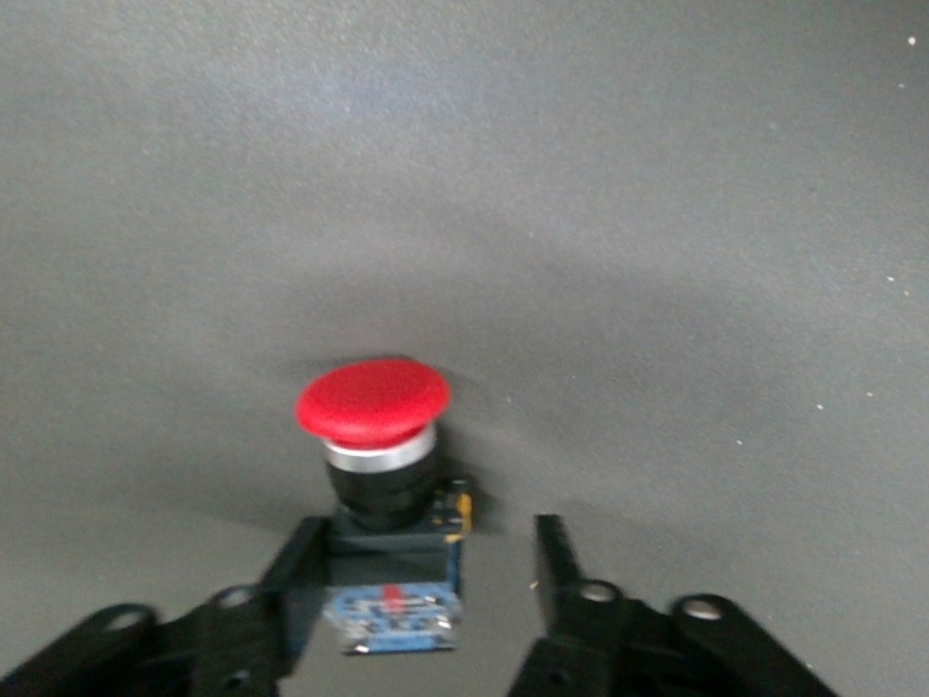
1. real length of the red button @ column 369, row 405? Round it. Write numbers in words.
Four centimetres
